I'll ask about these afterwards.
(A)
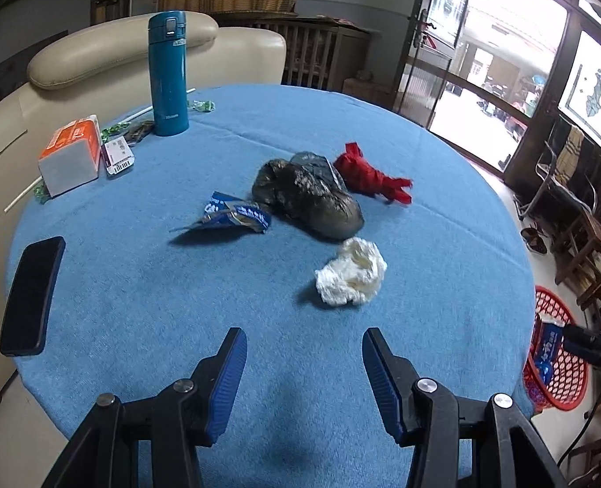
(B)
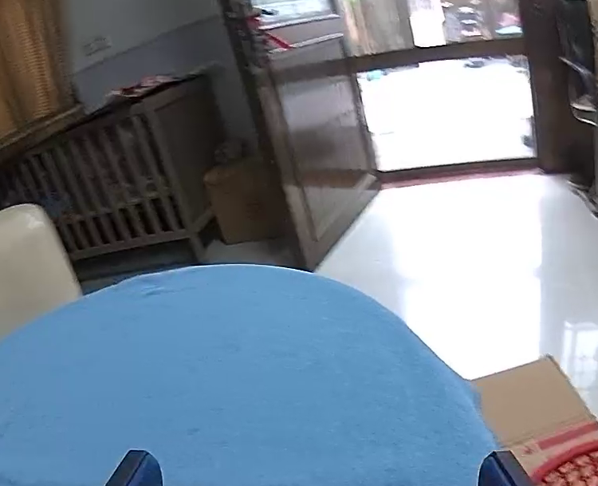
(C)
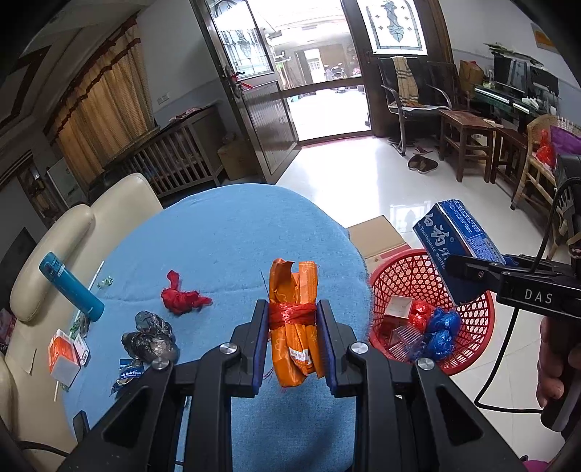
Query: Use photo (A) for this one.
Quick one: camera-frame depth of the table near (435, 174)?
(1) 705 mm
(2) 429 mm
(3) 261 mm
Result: 2
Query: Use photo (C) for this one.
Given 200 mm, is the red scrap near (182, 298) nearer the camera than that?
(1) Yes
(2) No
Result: 2
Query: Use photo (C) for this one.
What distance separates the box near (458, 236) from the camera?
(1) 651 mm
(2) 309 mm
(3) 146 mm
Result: 3
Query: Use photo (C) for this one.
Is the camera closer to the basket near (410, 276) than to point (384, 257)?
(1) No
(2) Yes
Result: 2
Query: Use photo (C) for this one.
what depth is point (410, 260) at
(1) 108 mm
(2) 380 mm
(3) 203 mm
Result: 2
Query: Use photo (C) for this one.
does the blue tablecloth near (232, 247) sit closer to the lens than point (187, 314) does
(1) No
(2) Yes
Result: 1
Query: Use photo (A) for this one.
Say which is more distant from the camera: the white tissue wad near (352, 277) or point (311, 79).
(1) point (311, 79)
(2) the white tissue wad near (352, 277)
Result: 1
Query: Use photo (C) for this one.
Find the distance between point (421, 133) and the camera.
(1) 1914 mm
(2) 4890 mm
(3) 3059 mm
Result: 1
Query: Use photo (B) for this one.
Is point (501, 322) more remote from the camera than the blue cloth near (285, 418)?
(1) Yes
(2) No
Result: 1
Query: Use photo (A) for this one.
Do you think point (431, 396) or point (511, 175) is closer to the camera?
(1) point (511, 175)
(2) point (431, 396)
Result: 2
